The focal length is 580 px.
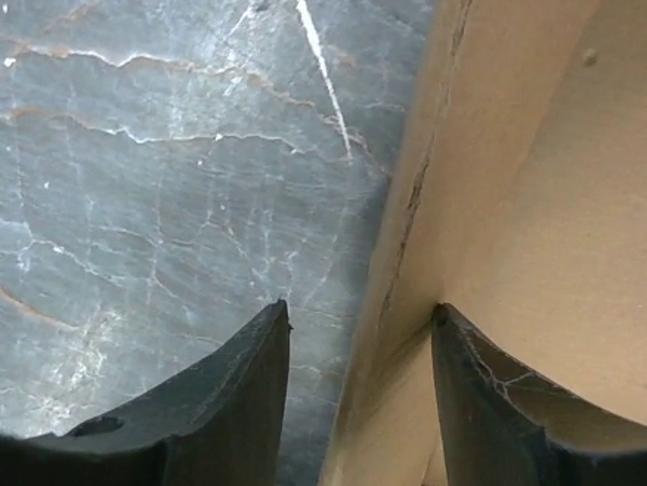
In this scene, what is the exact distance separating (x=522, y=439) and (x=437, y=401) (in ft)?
0.20

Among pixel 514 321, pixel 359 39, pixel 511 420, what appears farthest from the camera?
pixel 514 321

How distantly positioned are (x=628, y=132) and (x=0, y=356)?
0.22m

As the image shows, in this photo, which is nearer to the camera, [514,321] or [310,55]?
[310,55]

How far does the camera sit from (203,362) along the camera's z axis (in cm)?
10.4

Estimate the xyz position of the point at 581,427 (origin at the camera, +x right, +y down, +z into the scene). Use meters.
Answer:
(0.033, 0.023, 0.070)

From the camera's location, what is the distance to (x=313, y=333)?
193mm

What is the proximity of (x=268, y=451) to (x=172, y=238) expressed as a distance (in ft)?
0.31

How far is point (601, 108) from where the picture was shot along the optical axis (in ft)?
0.49

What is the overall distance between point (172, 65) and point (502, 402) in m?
0.13

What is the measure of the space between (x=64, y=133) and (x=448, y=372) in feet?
0.44

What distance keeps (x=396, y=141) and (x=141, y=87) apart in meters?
0.07

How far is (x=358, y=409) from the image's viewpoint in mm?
128

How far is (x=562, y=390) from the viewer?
0.289 feet

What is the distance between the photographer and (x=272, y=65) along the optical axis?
0.16m

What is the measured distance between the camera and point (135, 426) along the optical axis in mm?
75

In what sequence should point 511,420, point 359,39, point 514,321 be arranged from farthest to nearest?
point 514,321 > point 359,39 > point 511,420

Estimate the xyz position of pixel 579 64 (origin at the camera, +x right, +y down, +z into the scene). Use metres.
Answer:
(0.067, -0.047, 0.147)

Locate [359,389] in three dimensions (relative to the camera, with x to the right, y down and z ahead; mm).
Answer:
(8, 32, 125)

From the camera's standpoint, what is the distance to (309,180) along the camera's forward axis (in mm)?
172

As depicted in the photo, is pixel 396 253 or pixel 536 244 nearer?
pixel 396 253

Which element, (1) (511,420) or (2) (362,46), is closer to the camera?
(1) (511,420)

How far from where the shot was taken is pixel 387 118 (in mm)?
161
